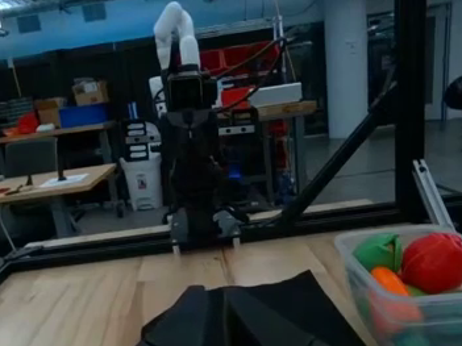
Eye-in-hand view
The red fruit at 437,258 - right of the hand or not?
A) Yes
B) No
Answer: A
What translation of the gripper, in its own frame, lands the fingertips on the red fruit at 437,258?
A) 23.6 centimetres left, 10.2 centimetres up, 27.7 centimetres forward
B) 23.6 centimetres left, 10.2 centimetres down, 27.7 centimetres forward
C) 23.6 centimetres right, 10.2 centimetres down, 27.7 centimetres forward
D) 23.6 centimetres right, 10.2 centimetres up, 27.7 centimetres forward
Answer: C
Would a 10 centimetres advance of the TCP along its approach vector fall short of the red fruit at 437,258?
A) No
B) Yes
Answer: B
